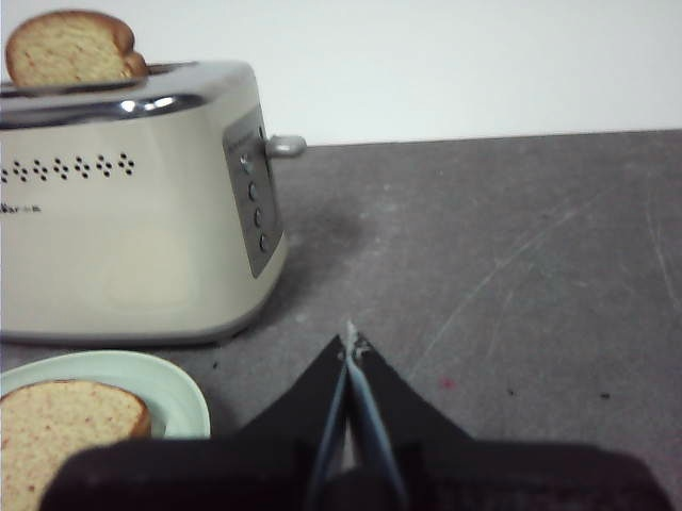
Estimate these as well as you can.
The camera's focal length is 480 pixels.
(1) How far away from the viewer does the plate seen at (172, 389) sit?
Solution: 29.8cm
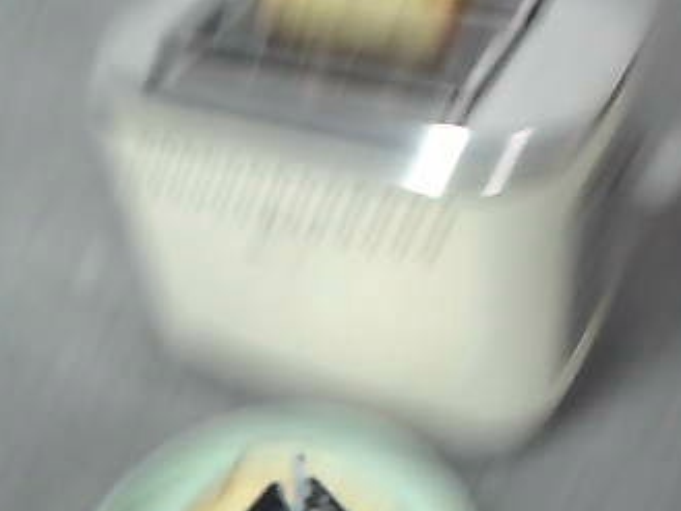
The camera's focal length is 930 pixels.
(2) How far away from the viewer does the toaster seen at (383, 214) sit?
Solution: 39.8cm
